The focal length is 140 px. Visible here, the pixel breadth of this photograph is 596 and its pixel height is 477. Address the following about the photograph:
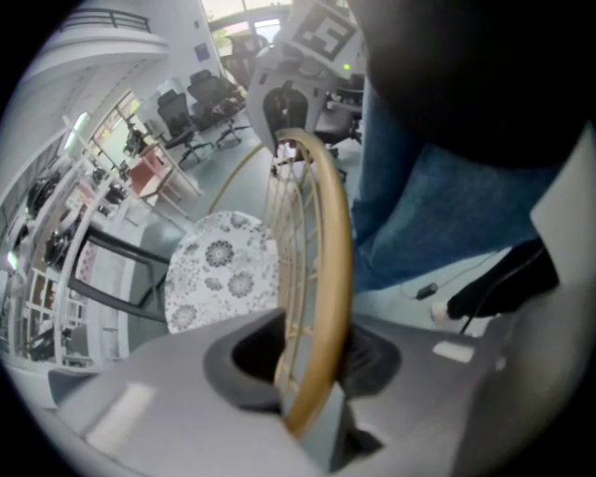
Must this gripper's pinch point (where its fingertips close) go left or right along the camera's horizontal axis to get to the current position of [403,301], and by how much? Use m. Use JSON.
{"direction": "right", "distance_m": 0.636}

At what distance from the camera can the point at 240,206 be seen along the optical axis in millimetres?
1110

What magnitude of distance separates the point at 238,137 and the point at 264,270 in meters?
2.324

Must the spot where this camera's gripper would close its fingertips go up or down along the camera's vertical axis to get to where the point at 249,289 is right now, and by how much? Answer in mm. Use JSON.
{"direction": "down", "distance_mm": 73}

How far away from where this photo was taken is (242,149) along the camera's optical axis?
1556mm

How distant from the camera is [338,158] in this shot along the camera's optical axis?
120.7cm

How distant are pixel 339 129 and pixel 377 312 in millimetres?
1093

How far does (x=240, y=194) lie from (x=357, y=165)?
3.584 feet

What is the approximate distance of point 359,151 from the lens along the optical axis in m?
1.233

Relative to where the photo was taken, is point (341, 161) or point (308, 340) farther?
point (341, 161)

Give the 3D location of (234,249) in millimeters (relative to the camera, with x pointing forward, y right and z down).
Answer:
(372, -181, 29)

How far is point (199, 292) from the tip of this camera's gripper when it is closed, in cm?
37.7

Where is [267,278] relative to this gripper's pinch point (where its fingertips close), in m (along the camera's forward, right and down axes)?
(0.214, -0.082, 0.041)

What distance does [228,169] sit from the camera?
1.393 m

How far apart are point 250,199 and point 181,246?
827mm

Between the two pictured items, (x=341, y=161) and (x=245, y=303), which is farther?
(x=341, y=161)

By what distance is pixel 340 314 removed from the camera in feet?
0.284

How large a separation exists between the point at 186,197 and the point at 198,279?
4.920 ft

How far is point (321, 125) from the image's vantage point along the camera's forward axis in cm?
68.4

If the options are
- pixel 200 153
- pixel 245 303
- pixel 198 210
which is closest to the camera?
pixel 245 303

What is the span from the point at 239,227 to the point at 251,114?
29.0cm

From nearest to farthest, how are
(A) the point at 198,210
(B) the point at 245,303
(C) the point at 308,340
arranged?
(B) the point at 245,303 → (C) the point at 308,340 → (A) the point at 198,210

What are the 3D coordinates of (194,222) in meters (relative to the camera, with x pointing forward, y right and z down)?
(1.120, -0.972, -0.156)

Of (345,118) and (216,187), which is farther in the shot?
(216,187)

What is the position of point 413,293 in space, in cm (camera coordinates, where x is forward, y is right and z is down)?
(70.3, 72.8, 34.3)

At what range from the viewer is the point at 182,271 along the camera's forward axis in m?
0.352

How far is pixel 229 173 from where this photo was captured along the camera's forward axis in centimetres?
134.8
